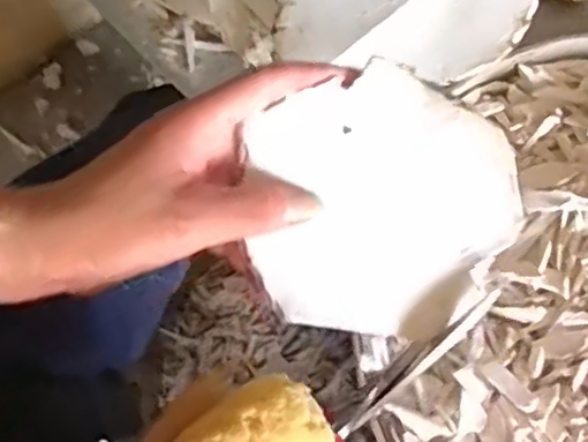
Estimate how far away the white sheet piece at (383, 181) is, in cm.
31.1
